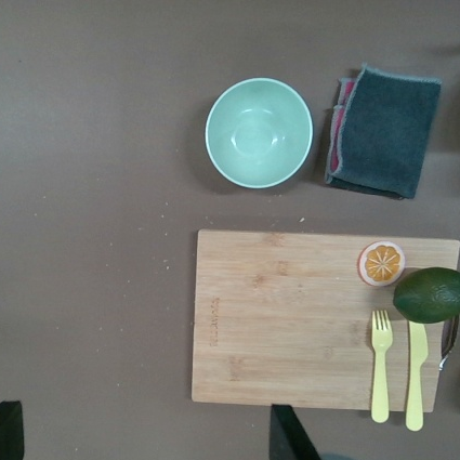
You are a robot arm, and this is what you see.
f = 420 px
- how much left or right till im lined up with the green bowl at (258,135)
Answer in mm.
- Right by 111 millimeters
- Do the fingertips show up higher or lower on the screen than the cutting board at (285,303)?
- Lower
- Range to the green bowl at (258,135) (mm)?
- 508 millimeters
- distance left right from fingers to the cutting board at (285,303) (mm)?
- Right by 153 millimeters
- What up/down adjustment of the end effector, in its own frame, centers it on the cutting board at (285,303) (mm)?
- Down by 39 millimeters
